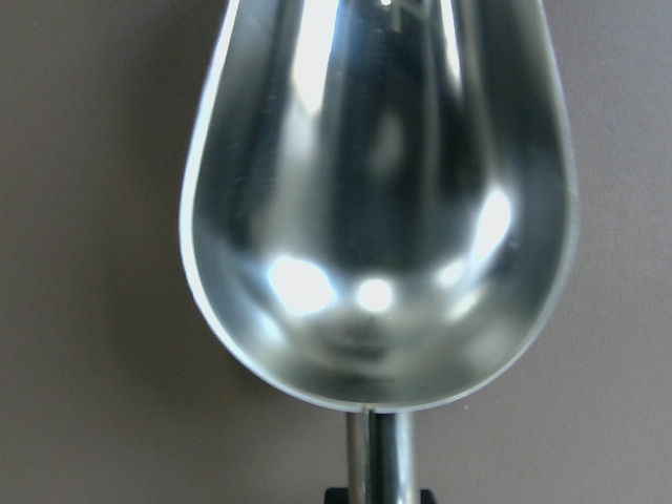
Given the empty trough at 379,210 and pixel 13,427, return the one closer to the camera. It looks like the empty trough at 379,210 is nearer.
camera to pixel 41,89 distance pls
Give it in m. Maybe 0.156 m.
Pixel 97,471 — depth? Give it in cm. About 16.9 cm.
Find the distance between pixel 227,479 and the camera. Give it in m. 0.170 m or so.
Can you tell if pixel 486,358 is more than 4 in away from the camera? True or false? true
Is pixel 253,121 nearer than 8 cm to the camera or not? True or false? false
